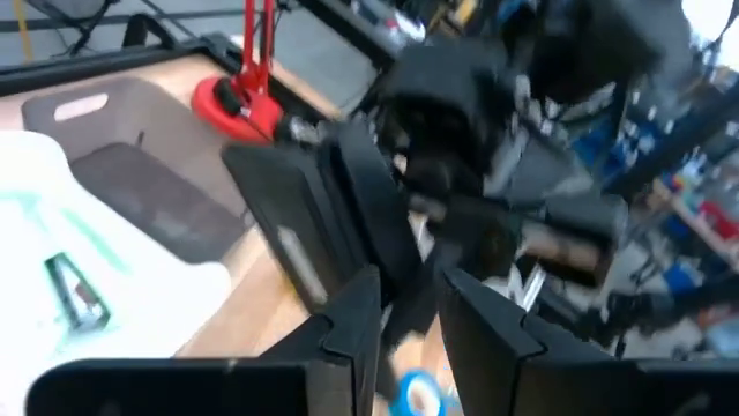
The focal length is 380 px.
The range from the camera to the spot at pixel column 136, row 306 is twelve inches.
The photo places the spot at pixel column 627, row 168 at a depth of twenty-five inches.
Seen from the camera, the spot at pixel column 370, row 396 lies at a depth of three inches.
